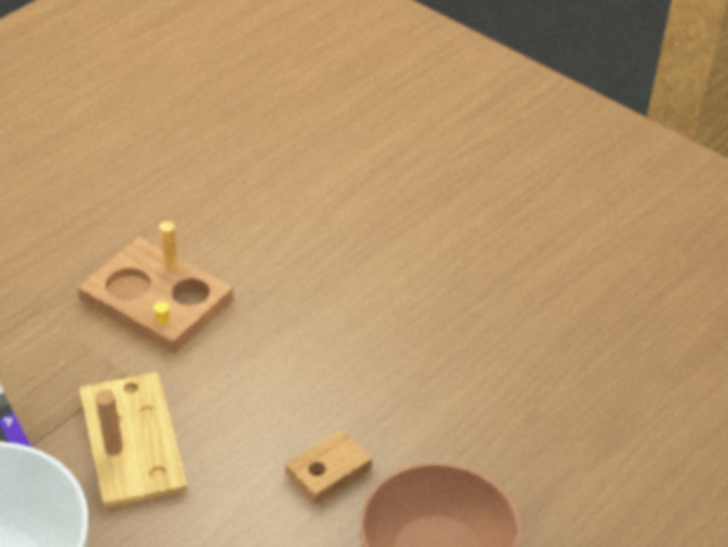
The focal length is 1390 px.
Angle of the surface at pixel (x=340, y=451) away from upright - 90 deg
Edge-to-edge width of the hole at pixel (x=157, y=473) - 1.5 centimetres
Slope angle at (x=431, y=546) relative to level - 0 deg
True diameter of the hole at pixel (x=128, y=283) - 4.5 centimetres
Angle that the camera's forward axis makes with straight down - 46 deg
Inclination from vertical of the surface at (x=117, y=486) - 90 deg
